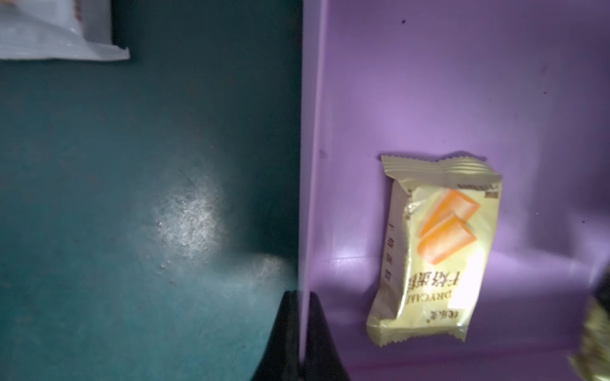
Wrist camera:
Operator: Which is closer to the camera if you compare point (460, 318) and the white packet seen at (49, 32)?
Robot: the white packet seen at (49, 32)
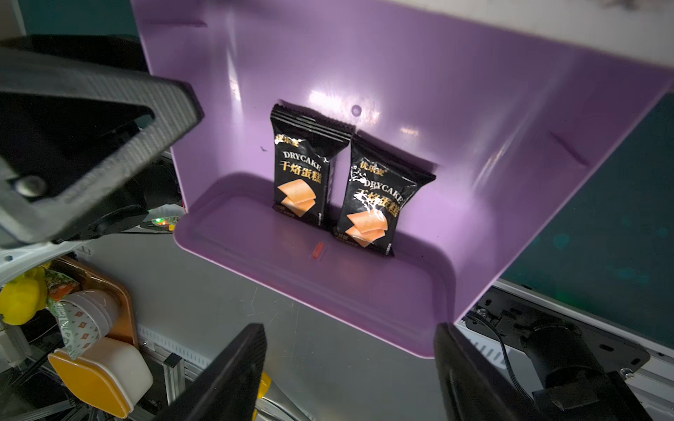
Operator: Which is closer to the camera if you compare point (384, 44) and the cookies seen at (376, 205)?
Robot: point (384, 44)
